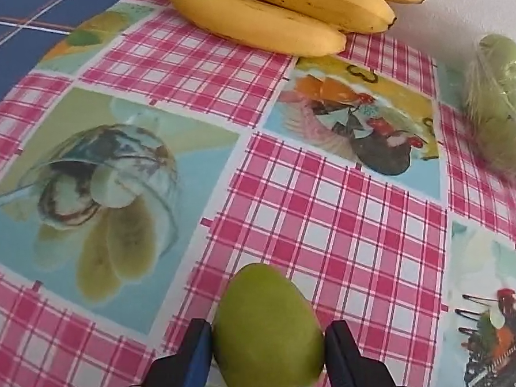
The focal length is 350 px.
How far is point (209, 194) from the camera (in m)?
0.171
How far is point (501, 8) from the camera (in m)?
0.228
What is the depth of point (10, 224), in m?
0.142
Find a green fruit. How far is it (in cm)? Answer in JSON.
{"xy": [269, 353], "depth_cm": 11.0}
